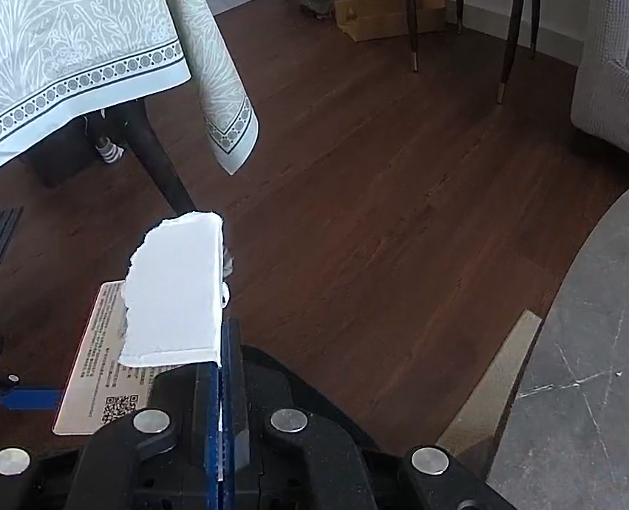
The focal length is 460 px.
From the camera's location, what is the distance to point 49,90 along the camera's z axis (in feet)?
1.275

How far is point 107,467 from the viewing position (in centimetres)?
6.3

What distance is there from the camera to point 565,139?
1.058 m

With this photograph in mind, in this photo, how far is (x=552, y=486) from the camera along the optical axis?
116 mm

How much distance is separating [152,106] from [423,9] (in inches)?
40.77

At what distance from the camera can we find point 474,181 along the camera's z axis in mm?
972

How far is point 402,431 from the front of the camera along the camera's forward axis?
635 millimetres

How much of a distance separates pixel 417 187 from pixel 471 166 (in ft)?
0.529

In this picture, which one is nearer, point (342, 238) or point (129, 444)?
point (129, 444)

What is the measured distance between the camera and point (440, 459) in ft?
0.240

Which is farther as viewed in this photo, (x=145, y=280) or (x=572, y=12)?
(x=572, y=12)

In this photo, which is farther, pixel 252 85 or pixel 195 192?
pixel 252 85

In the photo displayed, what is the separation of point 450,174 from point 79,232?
85.9 cm

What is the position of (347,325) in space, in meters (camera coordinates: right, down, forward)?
(0.057, 0.119, 0.760)

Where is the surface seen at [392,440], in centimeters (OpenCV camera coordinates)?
(12.4, 27.3, 62.6)

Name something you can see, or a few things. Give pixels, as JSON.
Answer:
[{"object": "printed card", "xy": [101, 371]}]

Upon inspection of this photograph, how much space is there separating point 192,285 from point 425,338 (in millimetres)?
664

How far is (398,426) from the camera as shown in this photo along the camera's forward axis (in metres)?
0.641
